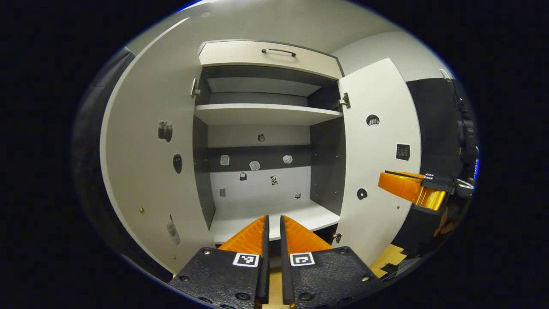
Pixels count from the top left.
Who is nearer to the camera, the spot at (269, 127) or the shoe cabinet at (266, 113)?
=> The shoe cabinet at (266, 113).
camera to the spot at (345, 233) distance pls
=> About 38.1 centimetres.
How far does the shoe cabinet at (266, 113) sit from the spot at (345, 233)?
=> About 55.1 centimetres.
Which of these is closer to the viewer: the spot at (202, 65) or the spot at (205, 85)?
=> The spot at (202, 65).
